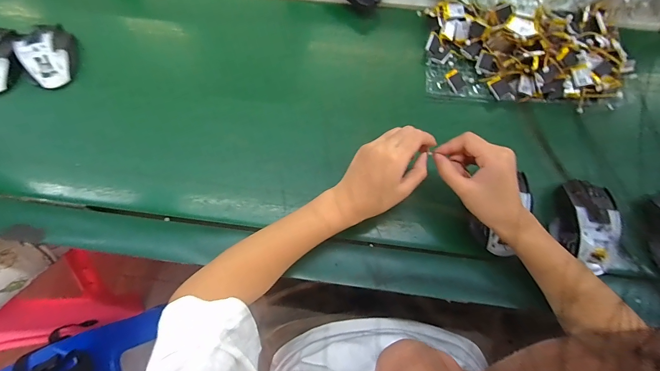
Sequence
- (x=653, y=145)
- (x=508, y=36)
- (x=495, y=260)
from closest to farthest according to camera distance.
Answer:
(x=495, y=260)
(x=508, y=36)
(x=653, y=145)

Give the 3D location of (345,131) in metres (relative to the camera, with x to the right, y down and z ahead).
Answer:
(0.022, -0.076, 0.436)

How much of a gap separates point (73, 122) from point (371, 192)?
497mm

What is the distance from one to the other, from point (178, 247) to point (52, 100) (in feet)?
1.156

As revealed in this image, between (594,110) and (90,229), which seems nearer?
(90,229)

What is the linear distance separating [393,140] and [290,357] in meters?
0.393

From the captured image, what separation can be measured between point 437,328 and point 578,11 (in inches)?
21.36

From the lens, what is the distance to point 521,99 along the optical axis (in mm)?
464

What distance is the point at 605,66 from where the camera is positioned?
1.463ft

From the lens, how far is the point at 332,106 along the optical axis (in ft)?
1.477

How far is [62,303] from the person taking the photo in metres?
0.831

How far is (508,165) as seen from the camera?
30.3cm

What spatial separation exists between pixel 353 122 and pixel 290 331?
37.6cm

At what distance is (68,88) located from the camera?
506 mm

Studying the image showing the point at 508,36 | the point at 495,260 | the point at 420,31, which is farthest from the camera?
the point at 420,31

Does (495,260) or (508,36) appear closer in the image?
(495,260)

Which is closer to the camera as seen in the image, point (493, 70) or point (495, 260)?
point (495, 260)

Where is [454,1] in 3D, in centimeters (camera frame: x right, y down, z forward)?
(19.6, -29.0, 48.9)

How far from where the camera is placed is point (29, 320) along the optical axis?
2.485ft

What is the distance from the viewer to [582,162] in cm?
61.0

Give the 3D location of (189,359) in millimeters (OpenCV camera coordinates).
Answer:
(-126, 155, 277)

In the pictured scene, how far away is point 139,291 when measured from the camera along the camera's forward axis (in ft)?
3.646

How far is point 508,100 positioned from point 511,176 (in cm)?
20.6
